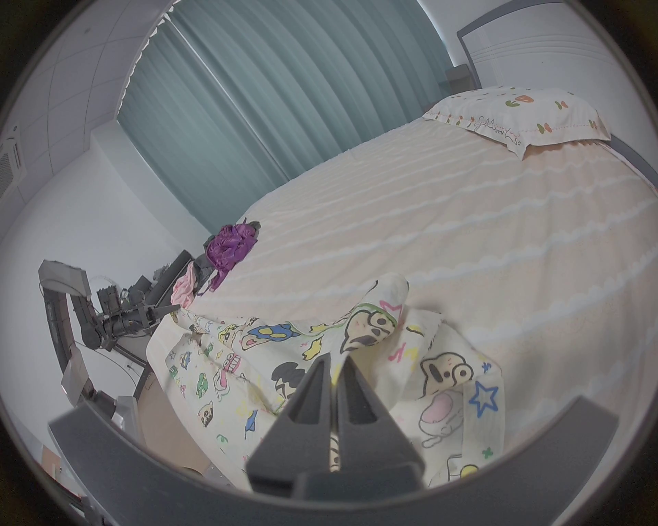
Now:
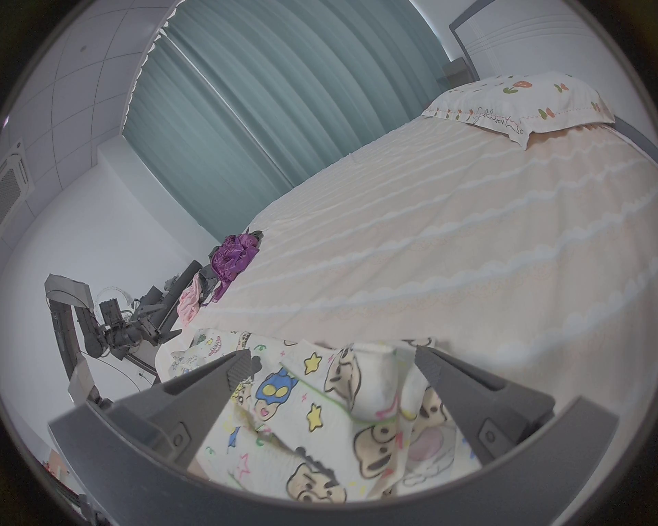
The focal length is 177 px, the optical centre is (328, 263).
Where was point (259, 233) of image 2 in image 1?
[256, 224]
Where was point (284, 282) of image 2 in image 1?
[290, 271]
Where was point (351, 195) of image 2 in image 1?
[354, 190]
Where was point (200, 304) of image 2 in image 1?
[195, 293]
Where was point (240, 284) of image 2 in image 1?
[240, 273]
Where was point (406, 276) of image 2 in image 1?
[414, 266]
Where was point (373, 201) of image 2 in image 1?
[377, 198]
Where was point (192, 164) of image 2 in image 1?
[187, 152]
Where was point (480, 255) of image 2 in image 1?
[478, 250]
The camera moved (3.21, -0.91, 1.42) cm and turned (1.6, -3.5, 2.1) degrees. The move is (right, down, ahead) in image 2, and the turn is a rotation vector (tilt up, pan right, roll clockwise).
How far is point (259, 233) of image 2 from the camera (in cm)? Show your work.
Same point in image 1: (256, 224)
Lens distortion: small
Without the rotation = (256, 224) rotated by (-1.6, 3.5, -2.1) degrees = (267, 232)
Disparity in x = 267 - 259 = 8 px, too small to triangulate
Depth by eye: about 77.6 cm
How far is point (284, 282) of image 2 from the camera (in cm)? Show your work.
Same point in image 1: (290, 271)
Lens distortion: small
Without the rotation = (290, 271) rotated by (-1.6, 3.5, -2.1) degrees = (302, 277)
Disparity in x = 302 - 284 = 18 px
Pixels from centre = 302 - 328 = -26 px
Depth = (focal length * move right - pixels from centre * move ahead) / disparity = (177 * 3.21 - (-26) * 1.42) / 18 = (568.17 - (-36.92)) / 18 = 605.09 / 18 = 33.6 cm
